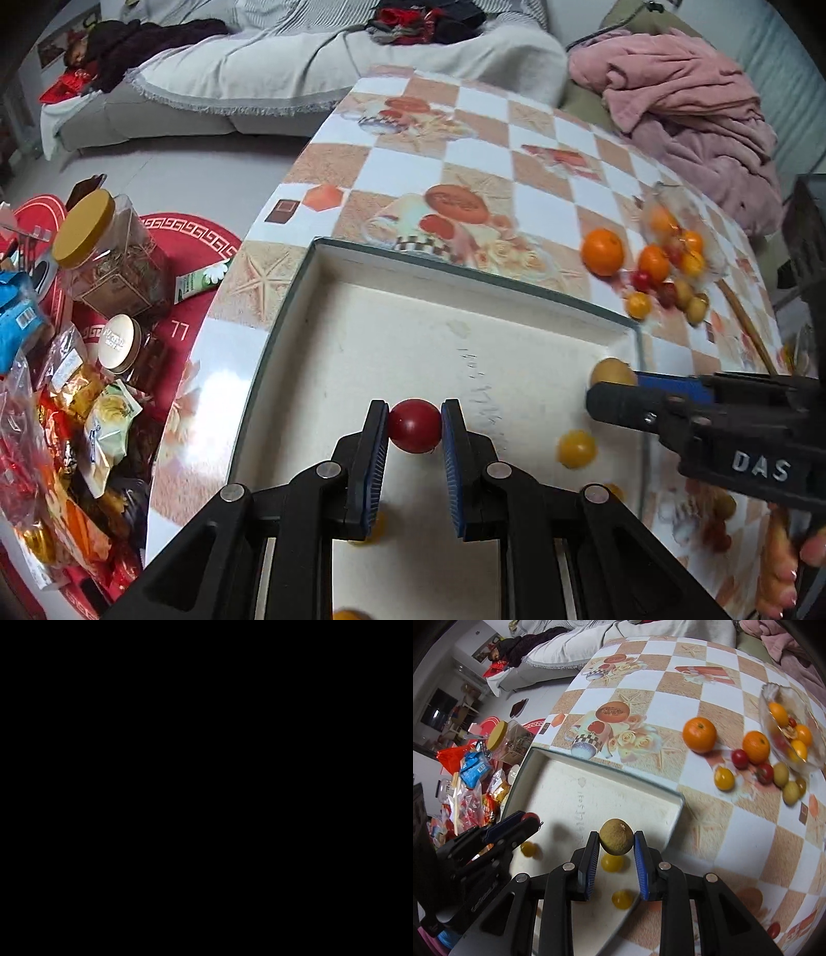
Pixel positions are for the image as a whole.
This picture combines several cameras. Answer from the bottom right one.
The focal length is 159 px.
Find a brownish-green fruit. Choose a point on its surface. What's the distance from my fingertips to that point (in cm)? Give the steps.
Where the fingertips would meet: pixel (617, 840), depth ≈ 12.9 cm
Brownish-green fruit: pixel (616, 840), depth ≈ 10.8 cm
Ahead = object depth − fingertip depth = 10.8 − 12.9 = -2.1 cm
Right of the fingertips ≈ -0.1 cm
Down from the fingertips ≈ -0.6 cm
Total distance = √(ahead² + right² + down²) = √((-2.1)² + (-0.1)² + (-0.6)²) = 2.2 cm
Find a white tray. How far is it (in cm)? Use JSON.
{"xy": [558, 765], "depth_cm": 21.2}
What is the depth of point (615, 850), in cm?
10.8
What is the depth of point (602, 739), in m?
0.199
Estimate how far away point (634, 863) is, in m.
0.148
